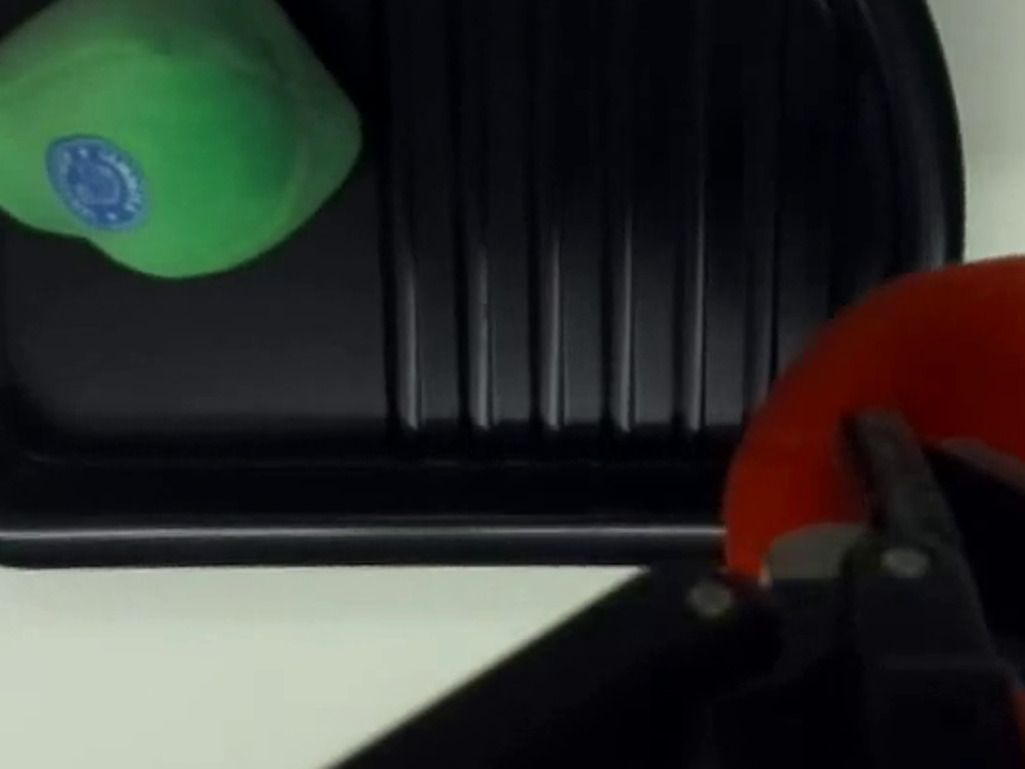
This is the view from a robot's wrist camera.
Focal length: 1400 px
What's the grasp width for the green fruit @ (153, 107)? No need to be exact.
7 centimeters

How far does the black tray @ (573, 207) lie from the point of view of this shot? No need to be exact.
33 centimeters

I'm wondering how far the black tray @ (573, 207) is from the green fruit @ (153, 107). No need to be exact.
10 centimeters

